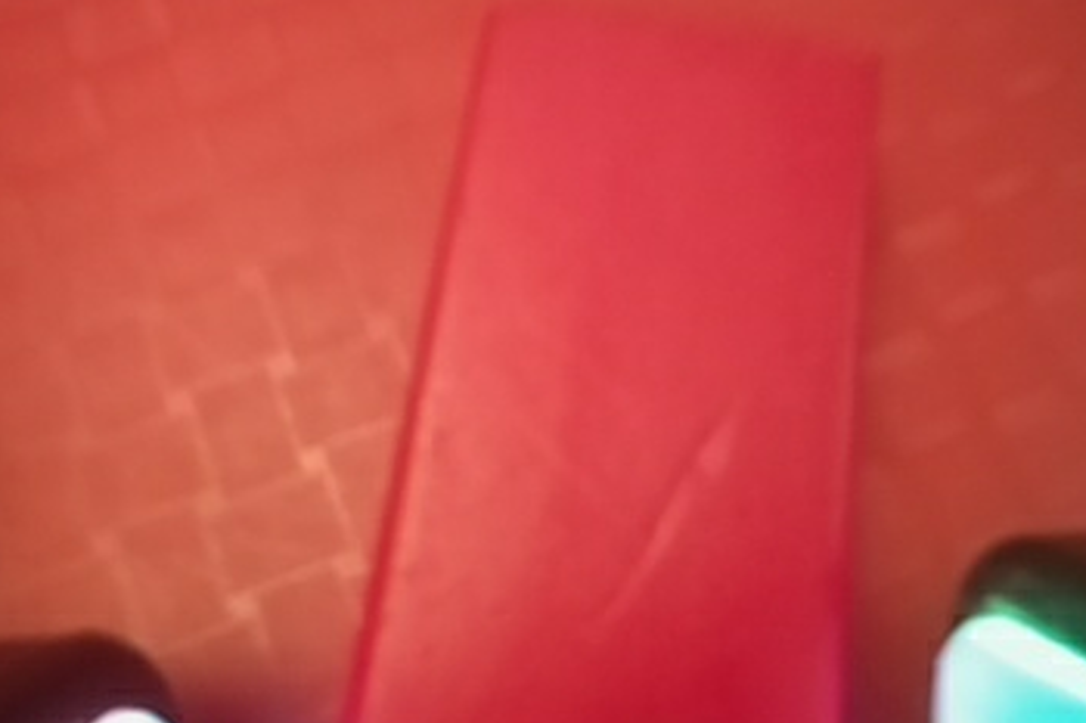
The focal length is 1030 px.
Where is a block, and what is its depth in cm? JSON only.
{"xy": [634, 566], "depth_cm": 7.3}
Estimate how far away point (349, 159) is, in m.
0.094
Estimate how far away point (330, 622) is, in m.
0.083
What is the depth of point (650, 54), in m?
0.086
